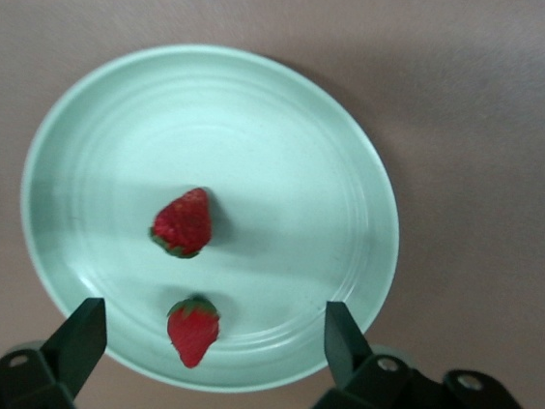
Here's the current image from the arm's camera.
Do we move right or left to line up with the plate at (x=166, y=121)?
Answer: left
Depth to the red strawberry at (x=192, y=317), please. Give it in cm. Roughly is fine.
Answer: 22
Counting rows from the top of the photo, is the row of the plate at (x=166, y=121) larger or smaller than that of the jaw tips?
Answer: smaller
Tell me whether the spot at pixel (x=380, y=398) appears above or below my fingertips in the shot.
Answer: below
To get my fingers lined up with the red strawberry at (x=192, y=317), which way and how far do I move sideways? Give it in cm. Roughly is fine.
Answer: 2 left
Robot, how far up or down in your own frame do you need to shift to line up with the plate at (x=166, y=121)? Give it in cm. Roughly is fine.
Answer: 9 up
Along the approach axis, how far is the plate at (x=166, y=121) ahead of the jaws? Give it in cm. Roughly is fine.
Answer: 4
